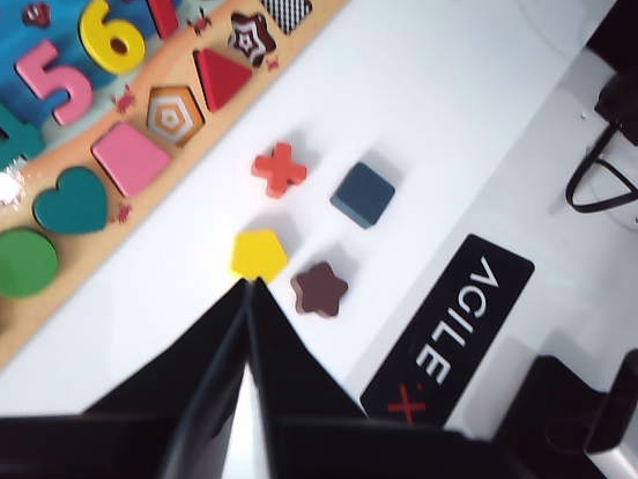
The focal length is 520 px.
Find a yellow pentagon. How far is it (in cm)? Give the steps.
Pixel: (259, 257)
Edge pixels: (234, 250), (286, 258)
Size in pixels = sqrt((286 - 234)^2 + (258 - 250)^2) = 53 px
True size: about 3.0 cm
Depth = focal length * true size / size in pixels = 520 * 3.0 / 53 = 29.4 cm
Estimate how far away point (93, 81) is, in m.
0.271
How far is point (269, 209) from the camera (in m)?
0.306
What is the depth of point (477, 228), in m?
0.354
